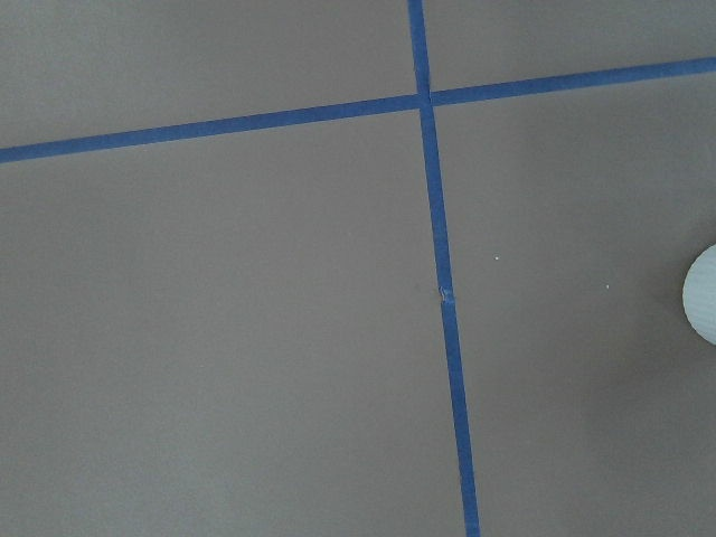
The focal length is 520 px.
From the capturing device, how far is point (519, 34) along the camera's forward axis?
35.1 cm

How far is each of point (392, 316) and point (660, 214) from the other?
196 mm

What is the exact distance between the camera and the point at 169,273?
368 millimetres

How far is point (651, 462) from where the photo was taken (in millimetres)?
366

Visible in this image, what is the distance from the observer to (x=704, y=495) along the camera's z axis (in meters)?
0.37

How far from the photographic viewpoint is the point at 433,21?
13.88 inches

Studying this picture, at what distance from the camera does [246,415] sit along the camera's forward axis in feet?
1.22

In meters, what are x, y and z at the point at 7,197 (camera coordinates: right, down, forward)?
(-0.250, -0.053, 0.369)

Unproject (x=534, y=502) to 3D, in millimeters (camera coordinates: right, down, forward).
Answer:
(125, 165, 370)

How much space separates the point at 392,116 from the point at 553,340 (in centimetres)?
19.1

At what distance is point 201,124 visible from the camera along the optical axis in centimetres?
36.1

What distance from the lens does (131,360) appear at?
0.37m

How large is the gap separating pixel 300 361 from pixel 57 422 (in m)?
0.18

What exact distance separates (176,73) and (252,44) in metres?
0.06

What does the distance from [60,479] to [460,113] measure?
389 mm

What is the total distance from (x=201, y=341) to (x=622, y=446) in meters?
0.31

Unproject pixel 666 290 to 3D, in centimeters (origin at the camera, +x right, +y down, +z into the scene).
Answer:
(21.2, 1.3, 35.8)

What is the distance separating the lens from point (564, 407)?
365 millimetres
